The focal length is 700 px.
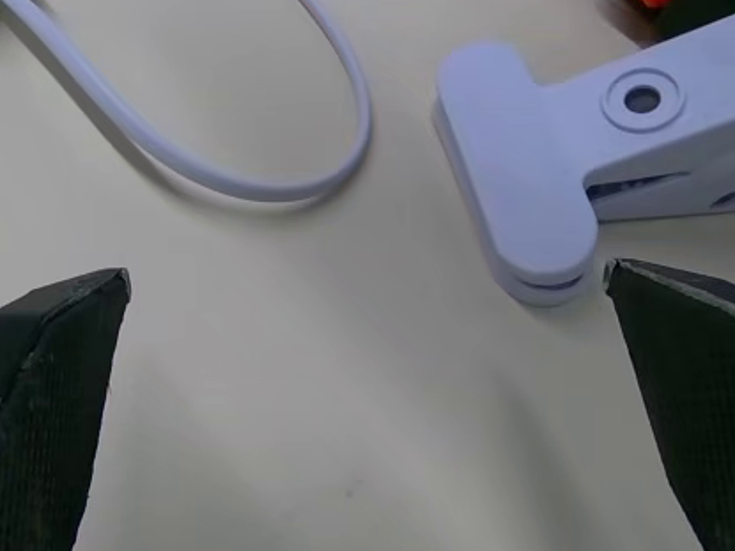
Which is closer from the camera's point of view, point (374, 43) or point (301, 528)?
point (301, 528)

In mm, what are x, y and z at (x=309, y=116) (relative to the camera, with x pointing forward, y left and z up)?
(189, 16, 44)

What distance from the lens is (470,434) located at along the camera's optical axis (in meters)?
0.15

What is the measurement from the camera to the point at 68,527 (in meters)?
0.08

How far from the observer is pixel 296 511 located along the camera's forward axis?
13.5 centimetres

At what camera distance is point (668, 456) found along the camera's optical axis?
3.61 inches

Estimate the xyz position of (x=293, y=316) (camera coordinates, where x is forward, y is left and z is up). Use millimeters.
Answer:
(158, 17, -9)

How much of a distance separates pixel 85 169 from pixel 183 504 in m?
0.08

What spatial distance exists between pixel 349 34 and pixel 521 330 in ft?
0.34

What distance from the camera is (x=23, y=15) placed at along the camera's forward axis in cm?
17.0

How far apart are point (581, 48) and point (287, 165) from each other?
0.11m

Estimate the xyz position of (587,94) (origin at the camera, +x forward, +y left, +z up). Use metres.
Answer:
(0.180, -0.055, 0.046)

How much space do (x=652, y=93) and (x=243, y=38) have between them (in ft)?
0.36

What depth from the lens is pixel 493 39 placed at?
223mm

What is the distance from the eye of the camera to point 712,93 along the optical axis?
0.554 feet

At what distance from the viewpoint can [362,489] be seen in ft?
0.46

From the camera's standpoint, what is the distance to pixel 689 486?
0.09 meters

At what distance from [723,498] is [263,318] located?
0.322 feet

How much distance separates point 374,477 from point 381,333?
0.03 metres

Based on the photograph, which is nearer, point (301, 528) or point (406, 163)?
point (301, 528)
